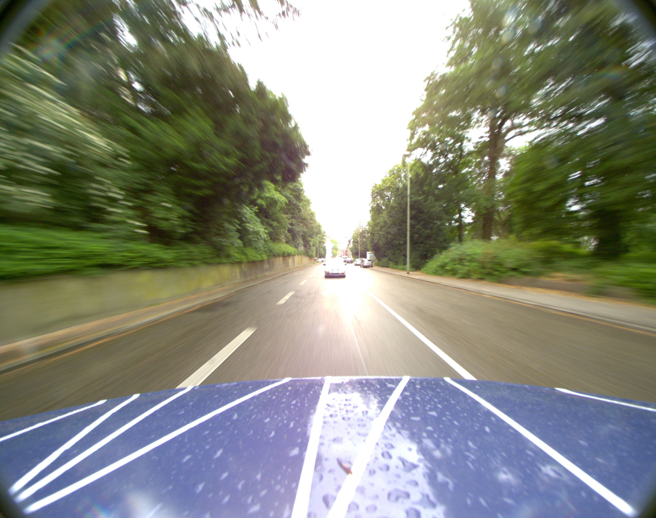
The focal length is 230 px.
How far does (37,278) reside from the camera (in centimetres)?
481

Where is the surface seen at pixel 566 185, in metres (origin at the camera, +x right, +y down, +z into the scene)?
(7.89, -2.53, 7.67)

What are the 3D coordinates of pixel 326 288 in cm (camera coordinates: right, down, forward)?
(-14, 148, 1250)

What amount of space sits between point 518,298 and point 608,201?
12.4 ft

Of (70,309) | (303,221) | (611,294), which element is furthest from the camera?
(303,221)

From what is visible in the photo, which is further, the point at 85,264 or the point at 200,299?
the point at 200,299

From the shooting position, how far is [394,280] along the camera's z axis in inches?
687

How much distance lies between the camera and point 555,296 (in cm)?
824

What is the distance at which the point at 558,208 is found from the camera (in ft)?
32.0

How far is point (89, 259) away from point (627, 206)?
15898 mm

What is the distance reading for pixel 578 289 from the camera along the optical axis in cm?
774

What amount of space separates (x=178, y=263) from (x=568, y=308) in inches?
526

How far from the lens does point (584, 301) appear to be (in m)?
7.30

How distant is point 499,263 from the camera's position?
11.3m

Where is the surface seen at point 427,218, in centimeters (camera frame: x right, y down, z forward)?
(846, -372, 1991)

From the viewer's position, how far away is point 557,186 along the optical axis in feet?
25.6

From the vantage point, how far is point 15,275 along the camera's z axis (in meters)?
4.48

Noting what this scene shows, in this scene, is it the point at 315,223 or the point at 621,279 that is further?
the point at 315,223

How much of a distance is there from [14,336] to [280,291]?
8305mm

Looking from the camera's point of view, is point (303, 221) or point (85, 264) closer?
point (85, 264)

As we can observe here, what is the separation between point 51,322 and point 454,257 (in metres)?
18.3

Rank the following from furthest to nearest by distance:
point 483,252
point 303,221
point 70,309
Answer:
1. point 303,221
2. point 483,252
3. point 70,309

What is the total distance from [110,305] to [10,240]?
8.43 ft
